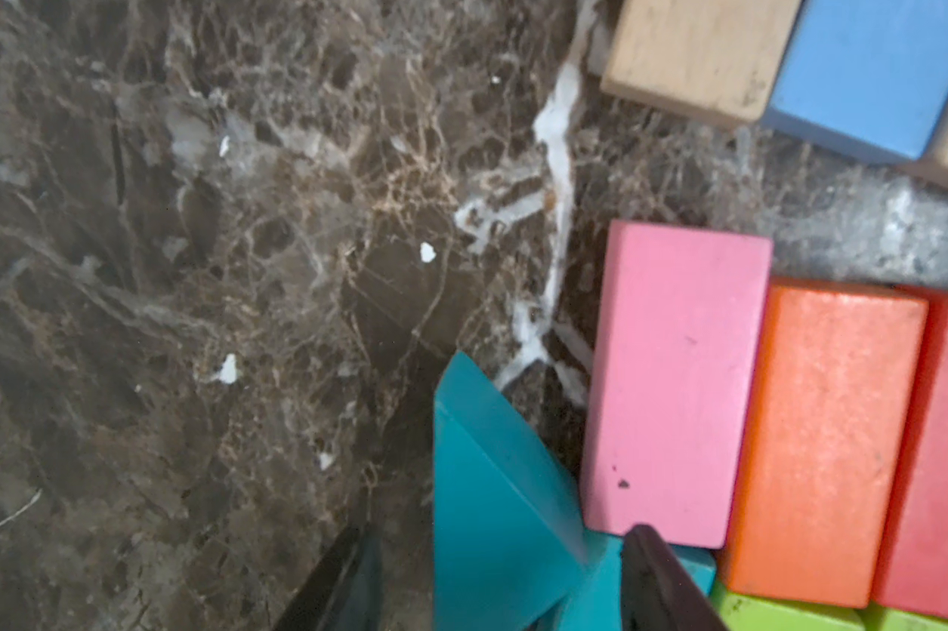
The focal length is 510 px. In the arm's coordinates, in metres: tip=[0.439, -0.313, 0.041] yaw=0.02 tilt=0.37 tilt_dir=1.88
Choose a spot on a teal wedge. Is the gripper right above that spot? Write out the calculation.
Teal wedge: at (500, 478)
Where the gripper would land: (497, 551)
Offset right in the image ~ 0.001 m
Offset up in the image ~ 0.016 m
Image right, in the arm's axes = (cos(yaw), sin(yaw)) = (cos(0.02), sin(0.02)) = (1.000, 0.020)
Image up, in the arm's axes = (-sin(yaw), cos(yaw)) = (-0.020, 1.000)
Move = offset right * image right + offset up * image up = 0.001 * (1.000, 0.020) + 0.016 * (-0.020, 1.000) = (0.001, 0.016) m
Target = tip + move = (0.439, -0.313) + (0.001, 0.016) = (0.440, -0.297) m
Length of the move = sqrt(0.001**2 + 0.016**2) = 0.016 m
Lined up (within 0.02 m)? 0.016 < 0.02, so yes
